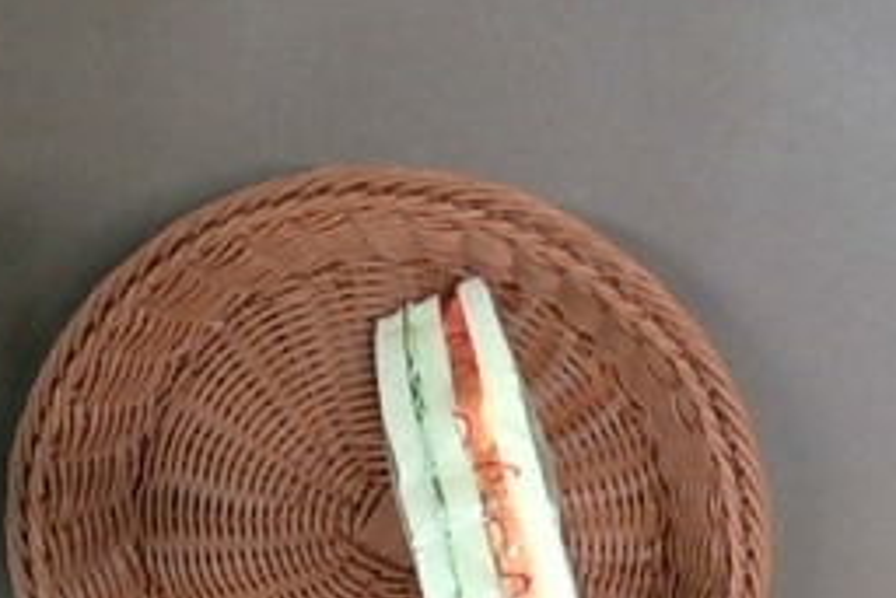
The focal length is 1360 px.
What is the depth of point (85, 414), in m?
0.521
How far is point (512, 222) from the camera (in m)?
0.484
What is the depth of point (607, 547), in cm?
56.4
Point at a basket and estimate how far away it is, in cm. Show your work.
Pixel: (197, 571)
Edges: (8, 533), (768, 533)
Size in the image = 768 − 8 = 760 px
True size ≈ 29.1 cm
Depth = focal length × true size ÷ size in the image = 1360 × 29.1 ÷ 760 = 52.1 cm
